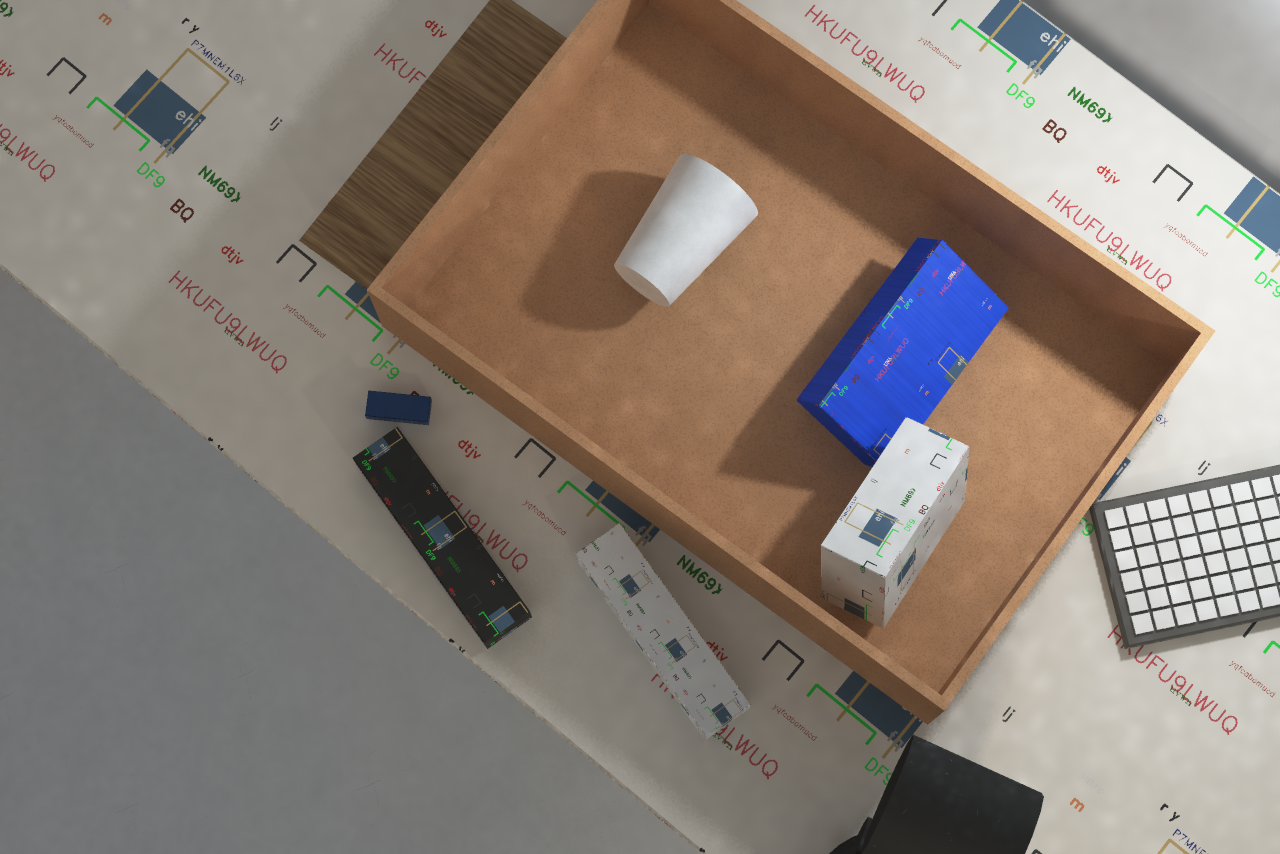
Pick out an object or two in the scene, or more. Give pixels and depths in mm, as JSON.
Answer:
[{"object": "cup", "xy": [684, 230], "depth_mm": 2064}, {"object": "block", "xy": [398, 407], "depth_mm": 2101}]

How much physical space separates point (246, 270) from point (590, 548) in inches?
16.16

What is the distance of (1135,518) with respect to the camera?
2.073 m

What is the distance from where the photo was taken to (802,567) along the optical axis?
6.820 ft

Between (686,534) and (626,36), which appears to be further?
(626,36)

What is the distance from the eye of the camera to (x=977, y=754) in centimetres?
204.5

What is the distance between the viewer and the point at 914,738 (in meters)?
1.738

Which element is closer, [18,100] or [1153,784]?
[1153,784]

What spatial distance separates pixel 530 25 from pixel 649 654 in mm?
600

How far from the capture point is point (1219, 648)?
81.27 inches

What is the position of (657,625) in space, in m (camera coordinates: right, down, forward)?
(0.015, 0.171, 2.033)

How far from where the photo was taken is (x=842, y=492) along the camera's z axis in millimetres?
2093

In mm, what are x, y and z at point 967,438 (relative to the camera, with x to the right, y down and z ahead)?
(291, 10, 2103)

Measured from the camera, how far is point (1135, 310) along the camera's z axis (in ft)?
6.749

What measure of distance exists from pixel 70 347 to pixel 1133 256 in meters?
1.522

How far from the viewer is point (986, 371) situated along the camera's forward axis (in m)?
2.117

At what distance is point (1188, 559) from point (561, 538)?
549 millimetres

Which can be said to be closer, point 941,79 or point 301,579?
point 941,79
